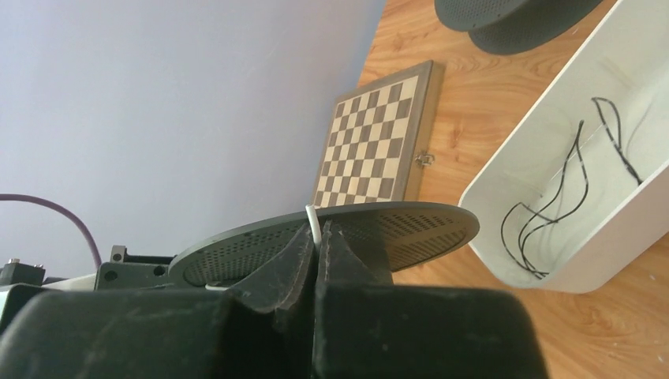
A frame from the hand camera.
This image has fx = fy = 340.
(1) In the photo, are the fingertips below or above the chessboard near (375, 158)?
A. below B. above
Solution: A.
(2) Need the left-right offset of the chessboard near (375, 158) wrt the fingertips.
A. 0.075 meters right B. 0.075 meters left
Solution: A.
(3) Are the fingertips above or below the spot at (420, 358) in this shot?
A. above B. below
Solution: A.
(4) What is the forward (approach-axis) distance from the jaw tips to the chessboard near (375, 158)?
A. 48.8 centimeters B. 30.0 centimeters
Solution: B.
